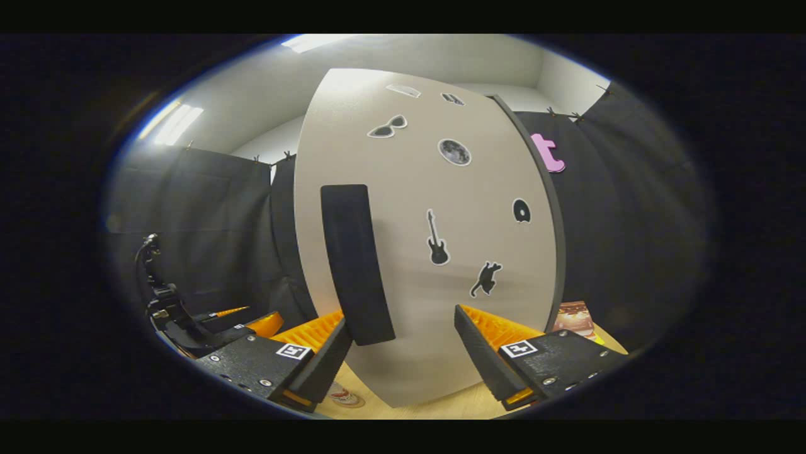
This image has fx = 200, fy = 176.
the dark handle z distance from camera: 12.1 centimeters
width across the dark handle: 3.1 centimeters
